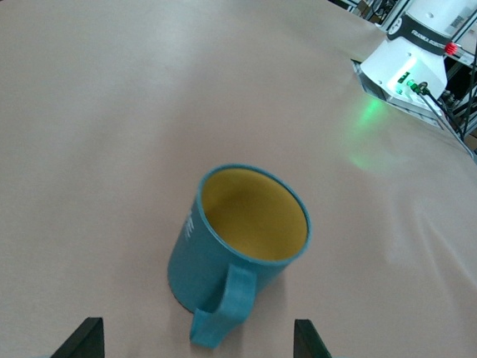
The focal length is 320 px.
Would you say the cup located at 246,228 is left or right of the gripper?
Right.
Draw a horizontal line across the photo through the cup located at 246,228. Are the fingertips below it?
Yes.
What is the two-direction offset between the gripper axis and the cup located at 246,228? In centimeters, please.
Right by 3.2 cm, up by 3.3 cm.
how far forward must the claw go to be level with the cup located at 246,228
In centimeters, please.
Approx. 10.4 cm.
